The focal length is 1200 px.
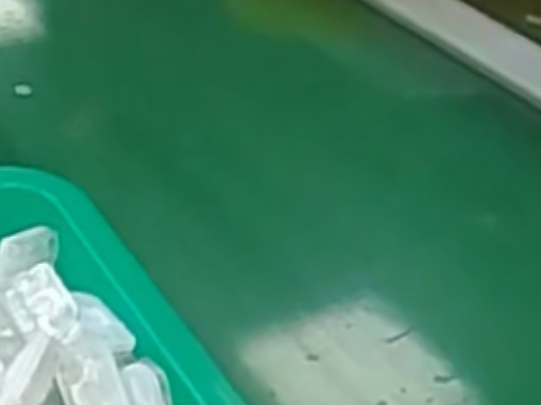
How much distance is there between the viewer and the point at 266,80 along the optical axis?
1.883 feet

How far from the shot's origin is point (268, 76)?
576 millimetres

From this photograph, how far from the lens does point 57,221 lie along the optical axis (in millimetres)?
457

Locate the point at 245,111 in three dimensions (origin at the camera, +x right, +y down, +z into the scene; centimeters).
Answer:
(-1.2, -4.3, 56.4)

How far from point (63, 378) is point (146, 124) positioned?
0.21 m

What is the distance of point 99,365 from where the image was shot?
388 mm

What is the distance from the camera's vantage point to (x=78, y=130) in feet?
1.97

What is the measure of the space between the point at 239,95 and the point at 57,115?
109mm

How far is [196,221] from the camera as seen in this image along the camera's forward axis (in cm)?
56.6

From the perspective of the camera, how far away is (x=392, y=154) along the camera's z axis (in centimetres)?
58.5

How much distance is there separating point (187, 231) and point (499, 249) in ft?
0.48

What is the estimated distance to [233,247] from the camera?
1.871 feet

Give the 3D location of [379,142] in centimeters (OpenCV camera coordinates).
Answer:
(5.2, -2.9, 58.4)

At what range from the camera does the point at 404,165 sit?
58.4 centimetres

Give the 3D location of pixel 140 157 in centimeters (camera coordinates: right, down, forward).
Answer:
(-6.2, -2.1, 57.2)
